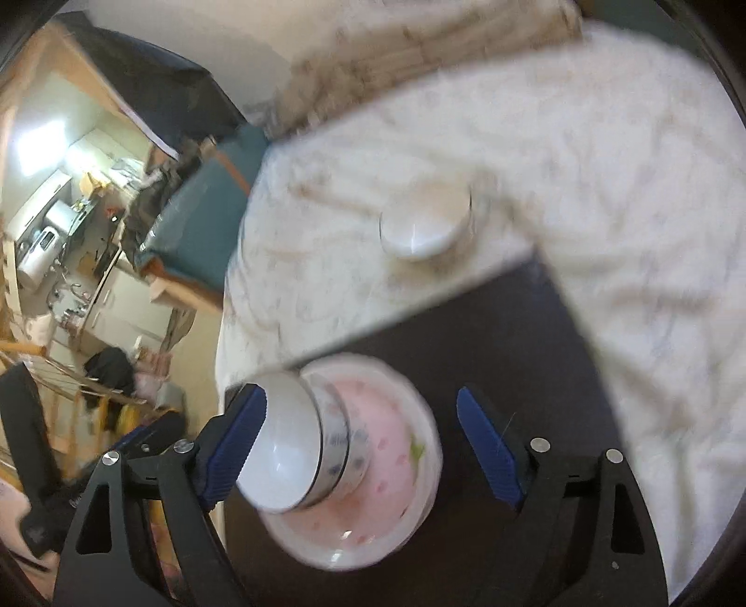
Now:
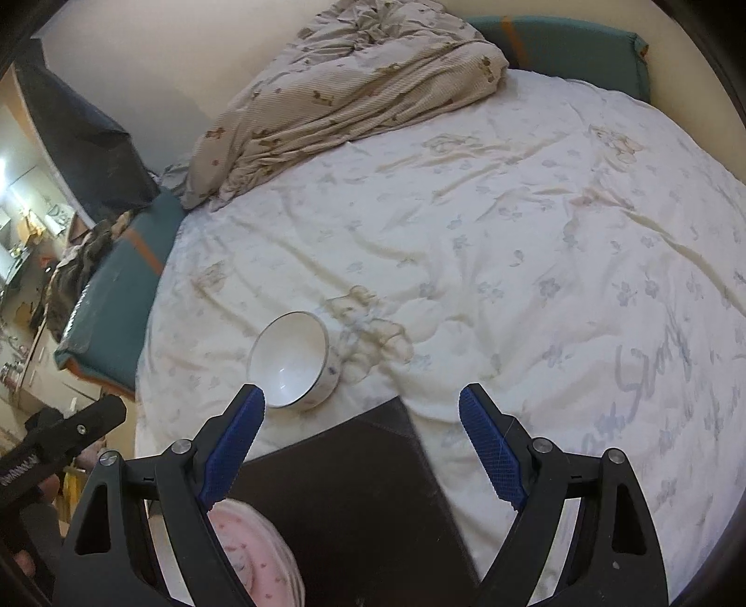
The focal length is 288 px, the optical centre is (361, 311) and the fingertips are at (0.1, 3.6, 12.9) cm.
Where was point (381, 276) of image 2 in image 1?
[504, 158]
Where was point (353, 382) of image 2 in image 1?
[488, 239]
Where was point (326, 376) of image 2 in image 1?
[467, 228]
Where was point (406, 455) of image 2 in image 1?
[547, 305]
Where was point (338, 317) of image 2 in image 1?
[467, 189]
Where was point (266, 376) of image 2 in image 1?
[400, 237]
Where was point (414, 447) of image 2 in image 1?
[555, 294]
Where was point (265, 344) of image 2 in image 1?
[395, 213]
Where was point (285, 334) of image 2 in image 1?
[417, 199]
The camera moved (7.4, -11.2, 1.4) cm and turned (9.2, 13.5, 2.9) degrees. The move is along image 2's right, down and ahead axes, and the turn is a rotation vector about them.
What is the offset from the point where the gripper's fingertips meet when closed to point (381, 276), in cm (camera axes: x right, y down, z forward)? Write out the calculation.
In image 1: (504, 158)
Lens distortion: too large to triangulate
Estimated depth ≈ 35.6 cm
Right of the camera = (x − centre x) × depth / focal length = (381 − 361) × 35.6 / 288 = 2.5 cm
Down from the camera = (y − centre y) × depth / focal length = (276 − 311) × 35.6 / 288 = -4.3 cm
From the fingertips = (right, down, depth) − fingertips = (2.5, -4.3, 35.6) − (0.1, 3.6, 12.9) = (2.4, -7.9, 22.7) cm
Between the fingers? no
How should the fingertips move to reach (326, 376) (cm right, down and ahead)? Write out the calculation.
In image 1: (467, 228)
Lens distortion: too large to triangulate
Estimated depth ≈ 28.1 cm
Right of the camera ≈ -3.5 cm
Down from the camera ≈ 6.5 cm
From the fingertips = (right, down, depth) − fingertips = (-3.5, 6.5, 28.1) − (0.1, 3.6, 12.9) = (-3.6, 2.9, 15.2) cm
Between the fingers? no
